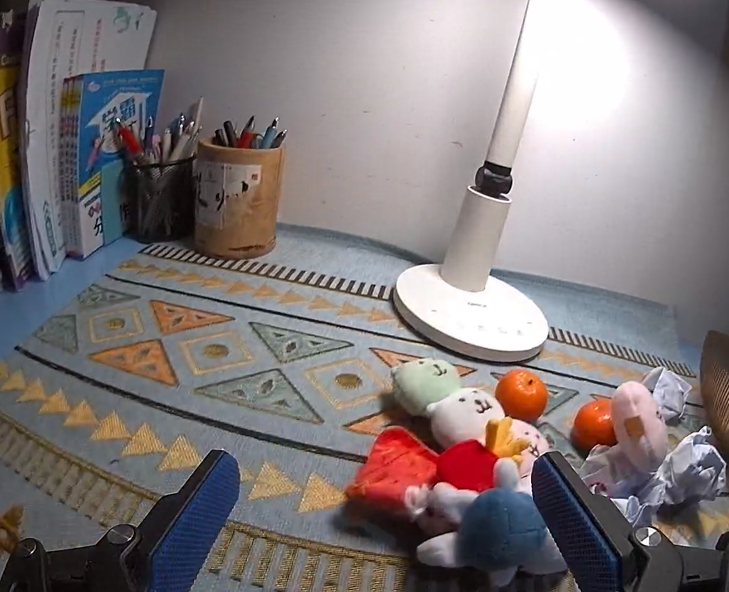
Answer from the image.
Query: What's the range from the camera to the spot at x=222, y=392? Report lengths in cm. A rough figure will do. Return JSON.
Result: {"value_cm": 23}
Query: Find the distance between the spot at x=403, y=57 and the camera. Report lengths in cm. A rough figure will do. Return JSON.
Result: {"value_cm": 37}
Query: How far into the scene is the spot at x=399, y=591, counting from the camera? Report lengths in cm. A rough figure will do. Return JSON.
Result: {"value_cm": 14}
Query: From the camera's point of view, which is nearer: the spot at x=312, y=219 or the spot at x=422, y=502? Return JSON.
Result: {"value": "spot at x=422, y=502"}
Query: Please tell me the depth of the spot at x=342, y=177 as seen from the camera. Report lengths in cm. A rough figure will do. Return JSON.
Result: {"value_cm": 44}
